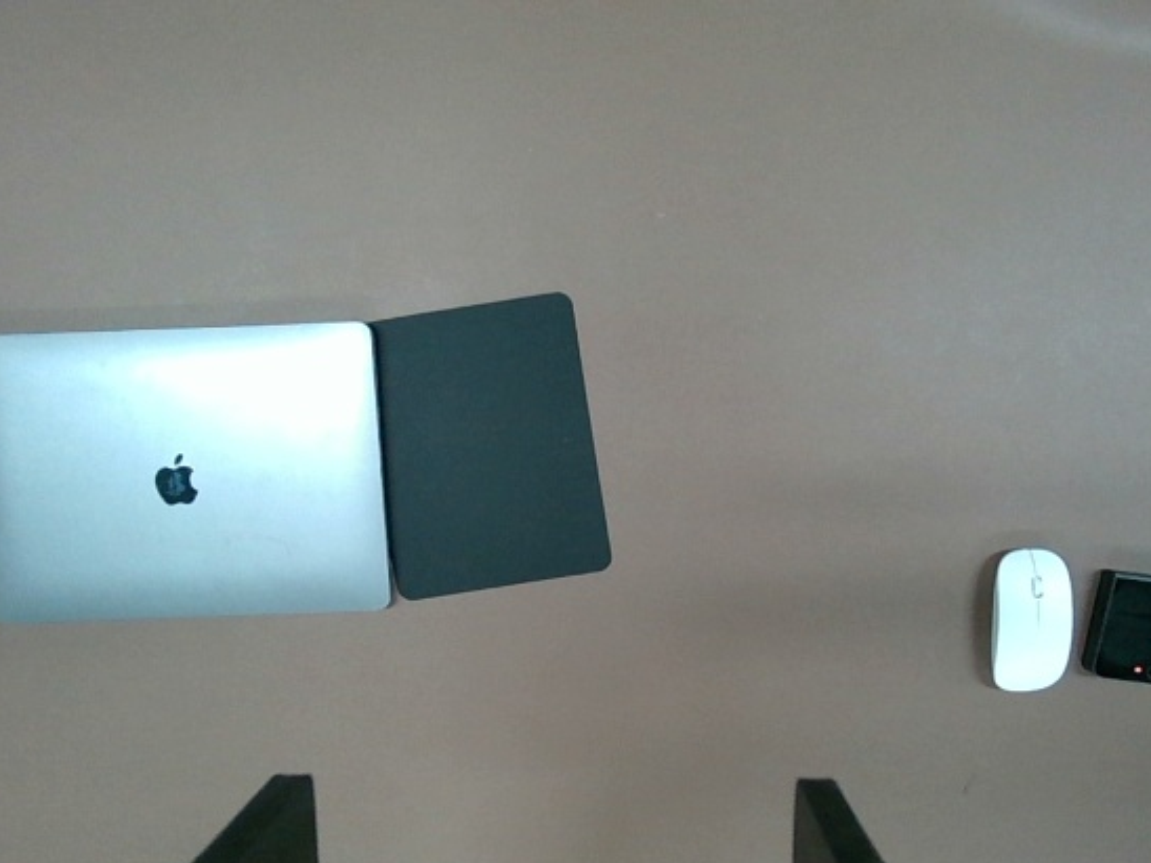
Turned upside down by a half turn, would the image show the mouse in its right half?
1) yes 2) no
2
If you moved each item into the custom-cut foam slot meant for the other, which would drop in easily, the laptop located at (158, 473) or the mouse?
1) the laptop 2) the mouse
2
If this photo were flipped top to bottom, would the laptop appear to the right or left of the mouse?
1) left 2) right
1
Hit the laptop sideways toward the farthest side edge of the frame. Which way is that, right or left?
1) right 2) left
1
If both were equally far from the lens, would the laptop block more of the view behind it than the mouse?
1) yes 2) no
1
